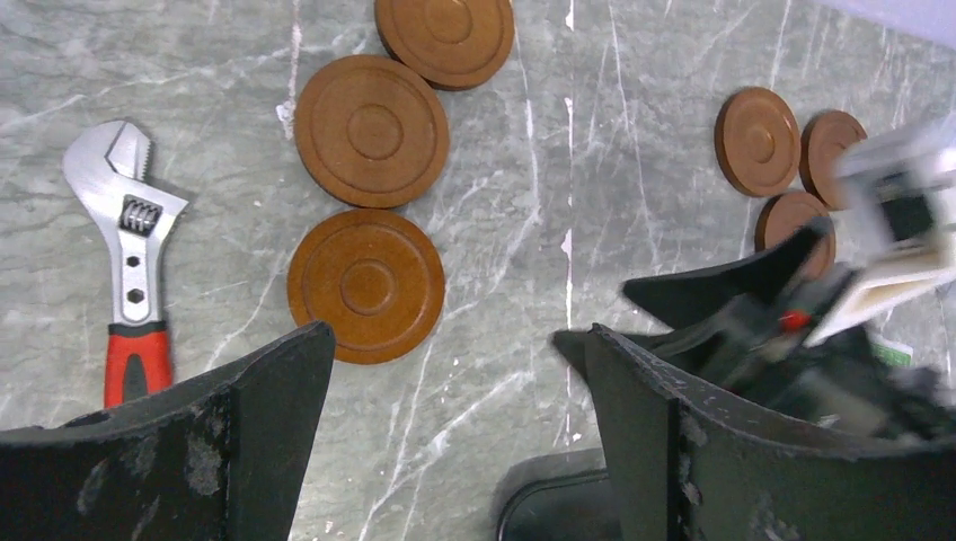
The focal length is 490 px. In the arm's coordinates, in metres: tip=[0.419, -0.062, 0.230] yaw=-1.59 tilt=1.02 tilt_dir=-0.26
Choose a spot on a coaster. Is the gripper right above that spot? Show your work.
Coaster: pixel (365, 283)
Where the gripper would land: (357, 320)
Offset right in the image ≈ 0.004 m
Offset up in the image ≈ 0.026 m
Image right, in the arm's axes = (cos(yaw), sin(yaw)) = (cos(-1.59), sin(-1.59)) = (-0.019, -1.000)
Image up, in the arm's axes = (-sin(yaw), cos(yaw)) = (1.000, -0.019)
Move = offset right × image right + offset up × image up = 0.004 × (-0.019, -1.000) + 0.026 × (1.000, -0.019) = (0.026, -0.004) m
Target = tip + move = (0.419, -0.062) + (0.026, -0.004) = (0.445, -0.066) m
Length of the move = √(0.026² + (-0.004)²) = 0.026 m
Lined up (within 0.02 m)? 0.026 ≥ 0.02, so no
